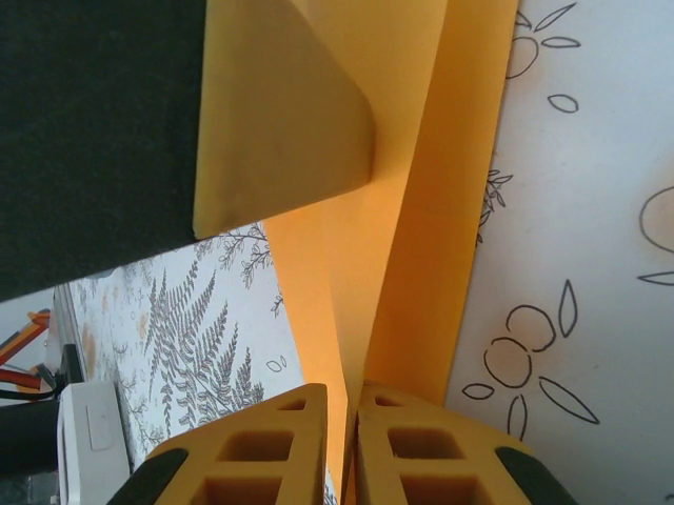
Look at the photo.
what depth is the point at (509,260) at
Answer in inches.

3.1 inches

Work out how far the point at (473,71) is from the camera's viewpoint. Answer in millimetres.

86 millimetres

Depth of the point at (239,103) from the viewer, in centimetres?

4.9 centimetres

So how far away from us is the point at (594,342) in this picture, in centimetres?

6.7 centimetres

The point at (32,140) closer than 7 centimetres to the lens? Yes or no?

yes

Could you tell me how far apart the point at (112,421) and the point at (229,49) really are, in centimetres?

29.9 centimetres

